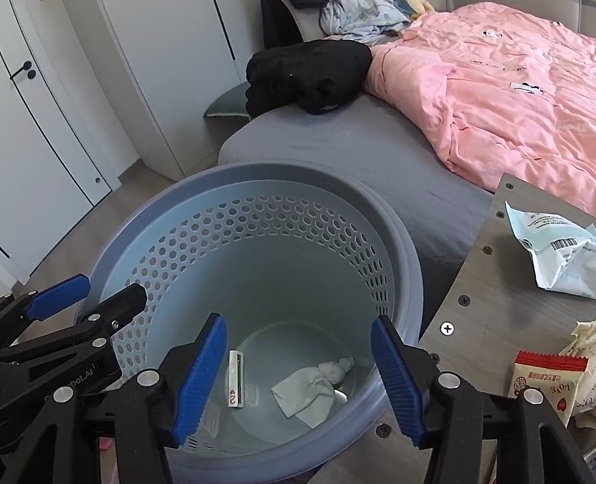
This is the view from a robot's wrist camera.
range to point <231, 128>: 59 in
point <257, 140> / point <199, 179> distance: 16 in
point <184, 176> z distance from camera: 56 in
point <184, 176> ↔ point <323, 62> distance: 41 in
